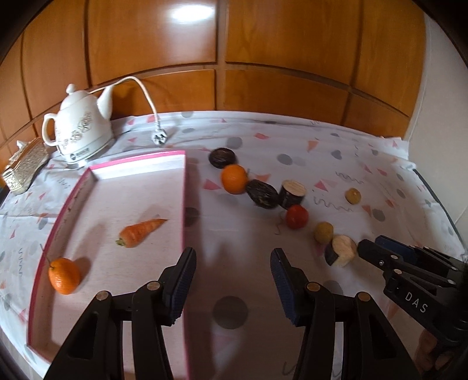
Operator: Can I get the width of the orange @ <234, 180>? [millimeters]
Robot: 35 millimeters
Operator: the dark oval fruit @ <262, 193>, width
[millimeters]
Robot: 29 millimeters
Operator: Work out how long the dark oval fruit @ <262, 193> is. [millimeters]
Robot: 43 millimeters
